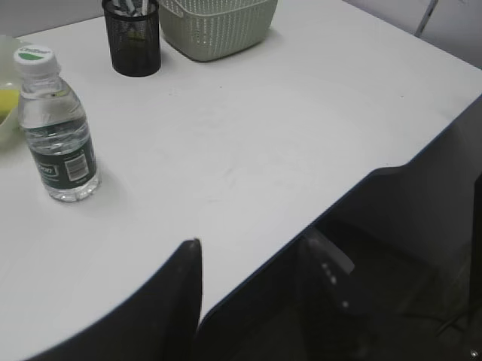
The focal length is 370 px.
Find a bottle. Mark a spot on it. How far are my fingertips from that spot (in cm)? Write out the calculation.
Where the fingertips would meet: pixel (249, 276), depth ~ 12.0 cm
Bottle: pixel (53, 119), depth ~ 33.8 cm
Ahead = object depth - fingertip depth = 33.8 - 12.0 = 21.8 cm
Right of the fingertips ~ -17.3 cm
Down from the fingertips ~ -7.8 cm
Distance = sqrt(ahead**2 + right**2 + down**2) = sqrt(21.8**2 + (-17.3)**2 + (-7.8)**2) = 28.9 cm
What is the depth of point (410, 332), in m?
0.070
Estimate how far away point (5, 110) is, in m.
0.456
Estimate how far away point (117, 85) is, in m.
0.571
